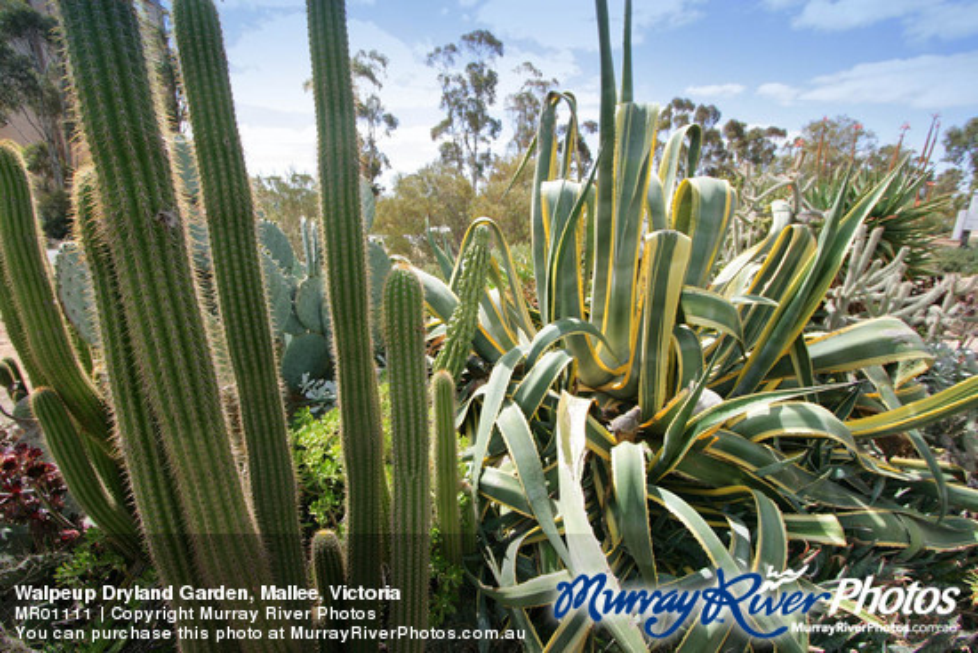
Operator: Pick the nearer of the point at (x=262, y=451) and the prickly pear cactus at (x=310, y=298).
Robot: the point at (x=262, y=451)
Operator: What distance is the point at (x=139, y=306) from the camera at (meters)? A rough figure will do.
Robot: Depth: 1.38 m.
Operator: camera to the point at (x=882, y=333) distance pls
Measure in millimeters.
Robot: 2190 mm, roughly.
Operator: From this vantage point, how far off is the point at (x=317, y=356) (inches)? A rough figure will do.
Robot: Its depth is about 122 in.
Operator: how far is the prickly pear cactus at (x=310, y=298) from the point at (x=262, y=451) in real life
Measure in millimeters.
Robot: I get 1376 mm.
